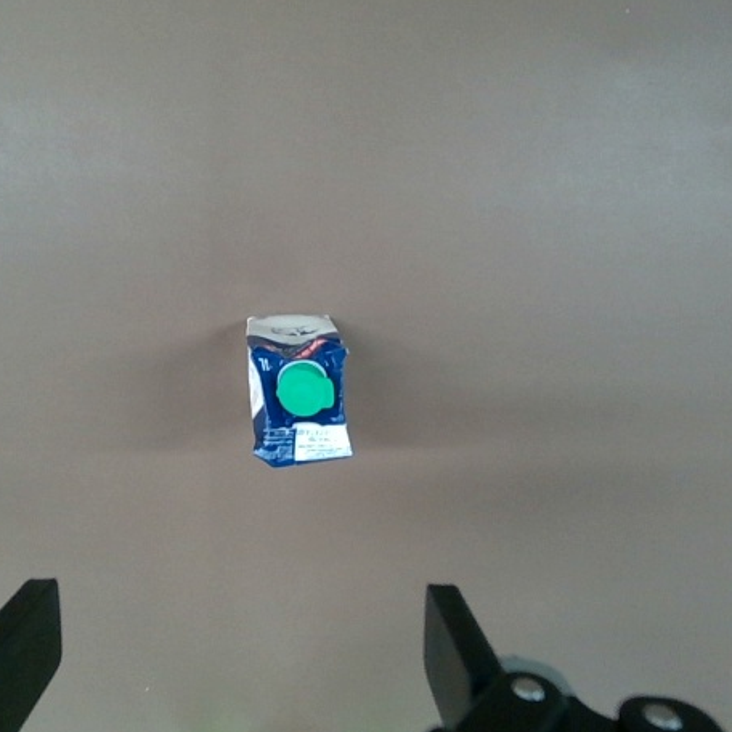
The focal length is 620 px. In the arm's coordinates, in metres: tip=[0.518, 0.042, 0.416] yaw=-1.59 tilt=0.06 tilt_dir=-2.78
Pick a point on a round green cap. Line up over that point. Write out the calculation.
Round green cap: at (305, 394)
Going straight down, the gripper lands at: (261, 407)
Offset right in the picture ≈ 0.027 m
Offset up in the picture ≈ 0.011 m
Picture right, in the arm's axes = (cos(yaw), sin(yaw)) = (cos(-1.59), sin(-1.59)) = (-0.019, -1.000)
Picture up, in the arm's axes = (-sin(yaw), cos(yaw)) = (1.000, -0.019)
Move = offset right × picture right + offset up × picture up = 0.027 × (-0.019, -1.000) + 0.011 × (1.000, -0.019) = (0.010, -0.027) m
New position = tip + move = (0.518, 0.042) + (0.010, -0.027) = (0.528, 0.015) m
Distance to move = √(0.010² + (-0.027)²) = 0.029 m
Lined up before moving (within 0.02 m)? 0.029 ≥ 0.02, so no
